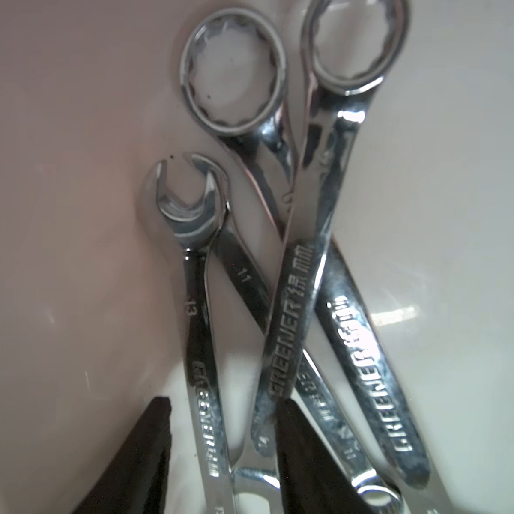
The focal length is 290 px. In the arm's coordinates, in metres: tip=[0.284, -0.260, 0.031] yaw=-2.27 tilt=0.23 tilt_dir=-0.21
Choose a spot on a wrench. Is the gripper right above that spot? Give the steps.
Wrench: at (196, 222)
Spot straight below the gripper: (225, 376)
Offset right in the image ≈ -0.009 m
Offset up in the image ≈ 0.058 m
Image right, in the arm's axes = (cos(yaw), sin(yaw)) = (cos(-2.27), sin(-2.27)) = (-0.644, -0.765)
Image up, in the arm's axes = (-sin(yaw), cos(yaw)) = (0.765, -0.644)
Move = offset right × image right + offset up × image up = -0.009 × (-0.644, -0.765) + 0.058 × (0.765, -0.644) = (0.050, -0.030) m
Goal = tip + move = (0.284, -0.260) + (0.050, -0.030) = (0.334, -0.290) m
Length of the move = √(0.050² + (-0.030)²) = 0.058 m
Lined up (within 0.02 m)? 0.058 ≥ 0.02, so no
